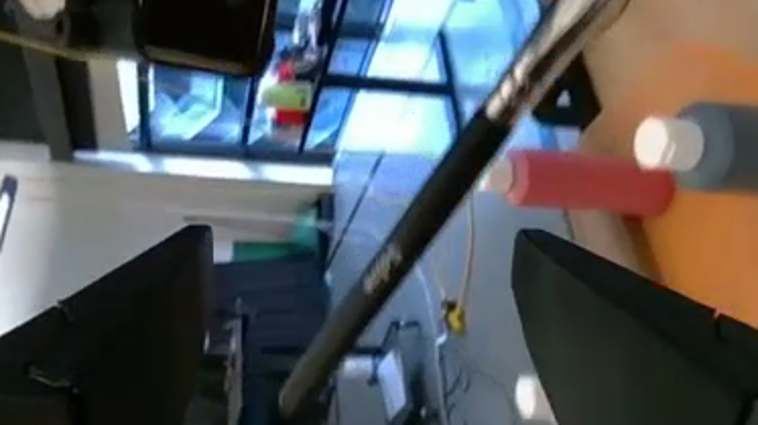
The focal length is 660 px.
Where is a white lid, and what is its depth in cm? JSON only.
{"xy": [667, 137], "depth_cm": 33.5}
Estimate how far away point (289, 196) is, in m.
5.10
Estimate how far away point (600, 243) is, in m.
0.58
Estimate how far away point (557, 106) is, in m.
0.71
